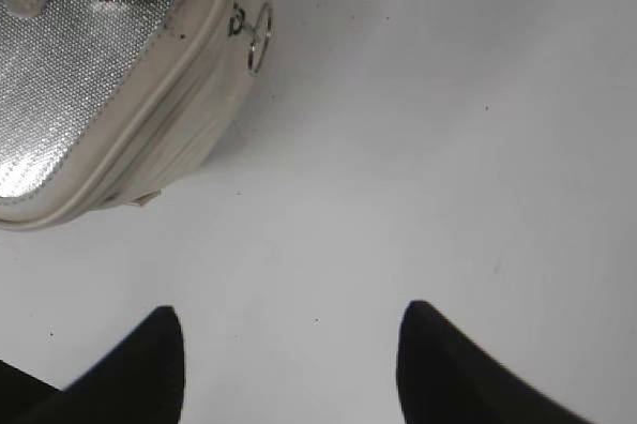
- Up/down (gripper camera) from the gripper's centerline to the bag at 88,102: up
- lateral correction for the bag at 88,102: left
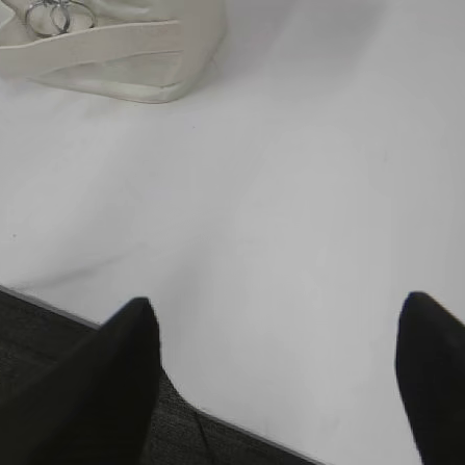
- Up/down (gripper camera) from the gripper's centerline to the bag at 149,49: up
- lateral correction for the bag at 149,49: left
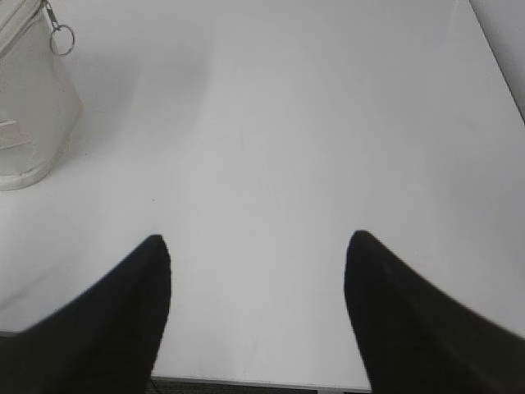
- lateral correction for the bag at 38,98: left
